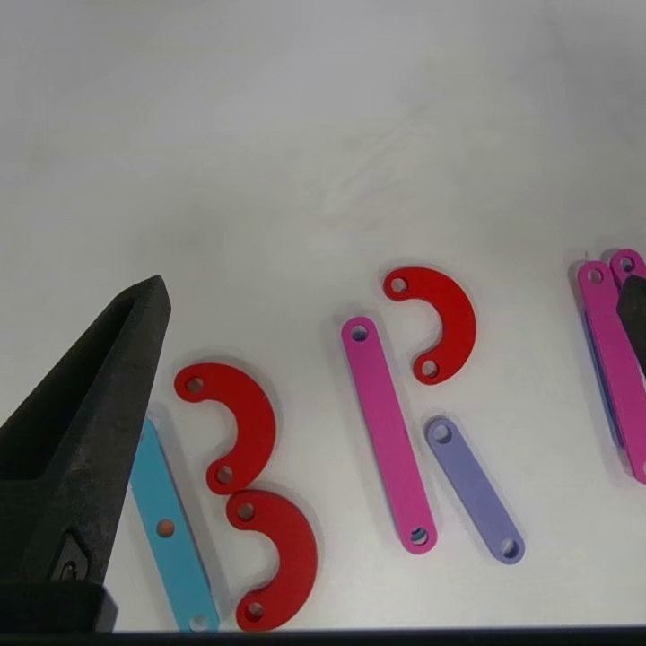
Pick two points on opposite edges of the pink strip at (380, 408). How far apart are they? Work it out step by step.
Real span ≈ 13.2 cm
Edges: (354, 317), (423, 552)
Apparent span = sqrt((423 - 354)^2 + (552 - 317)^2) = 245 px
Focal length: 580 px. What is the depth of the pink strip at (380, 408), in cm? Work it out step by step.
Distance from the camera = focal length * real span / apparent span = 580 * 13.2 / 245 = 31.2 cm
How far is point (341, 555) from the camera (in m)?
0.31
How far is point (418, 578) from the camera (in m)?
0.31
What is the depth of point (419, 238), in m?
0.34
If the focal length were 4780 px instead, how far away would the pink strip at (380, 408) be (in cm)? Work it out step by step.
Distance from the camera = focal length * real span / apparent span = 4780 * 13.2 / 245 = 257.5 cm
